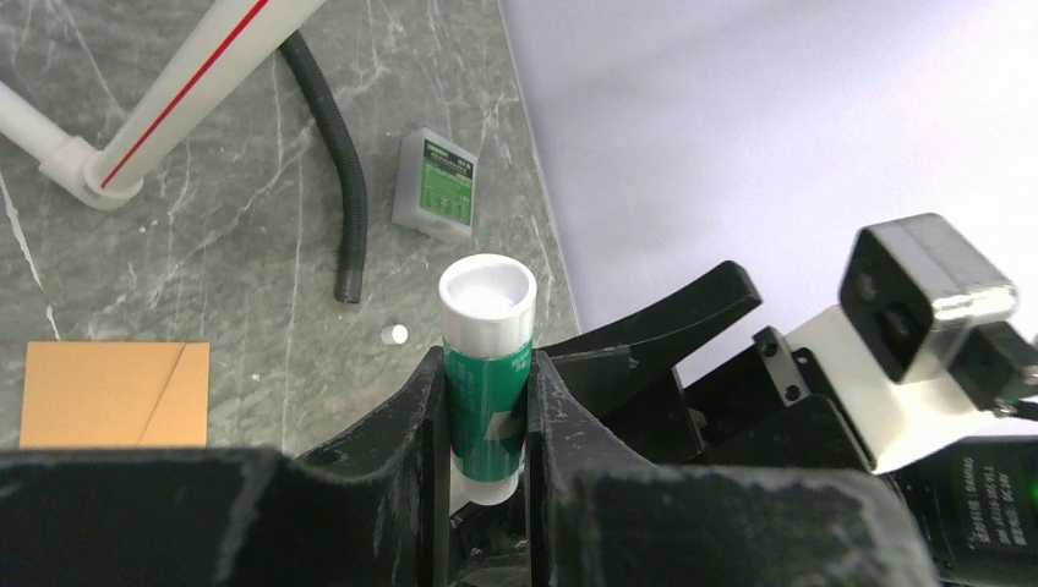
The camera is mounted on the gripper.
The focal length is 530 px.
Give the depth of the glue stick at (x=487, y=284) relative to the camera. Round it. Use a full sentence.
The camera is separated from the glue stick at (x=487, y=284) by 11 centimetres.
